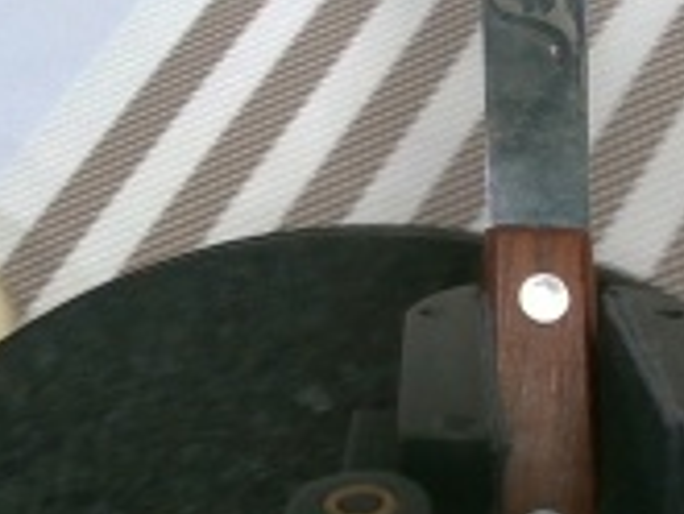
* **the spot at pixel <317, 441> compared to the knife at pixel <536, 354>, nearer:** the knife at pixel <536, 354>
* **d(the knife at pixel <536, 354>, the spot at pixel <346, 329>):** 2.4 in
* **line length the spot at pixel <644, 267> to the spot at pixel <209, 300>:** 3.1 in
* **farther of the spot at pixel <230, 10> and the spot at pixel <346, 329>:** the spot at pixel <230, 10>
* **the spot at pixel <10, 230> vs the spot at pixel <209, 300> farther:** the spot at pixel <10, 230>
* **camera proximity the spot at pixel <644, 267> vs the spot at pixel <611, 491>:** the spot at pixel <611, 491>
